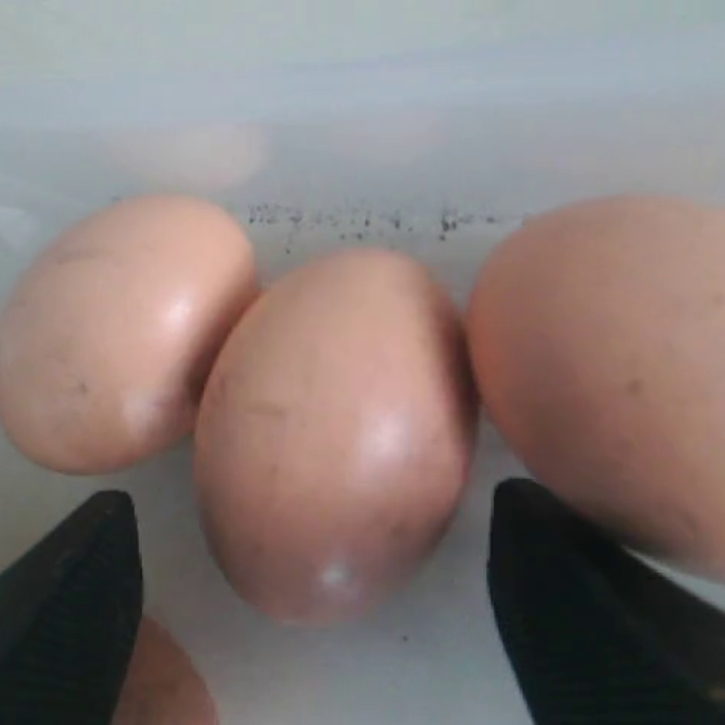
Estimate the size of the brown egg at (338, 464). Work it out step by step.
Physical span ~ 5.0 cm
Endpoints: (307, 266), (362, 612)
Span in pixels = sqrt((362 - 307)**2 + (612 - 266)**2) = 350 px
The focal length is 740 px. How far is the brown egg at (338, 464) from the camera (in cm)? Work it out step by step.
Distance = focal length * physical span / span in pixels = 740 * 5.0 / 350 = 10.6 cm
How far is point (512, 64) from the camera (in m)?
0.14
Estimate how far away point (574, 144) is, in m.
0.13
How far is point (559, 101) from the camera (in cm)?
13.2
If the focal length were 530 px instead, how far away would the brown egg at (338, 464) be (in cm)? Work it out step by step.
Distance = focal length * physical span / span in pixels = 530 * 5.0 / 350 = 7.6 cm
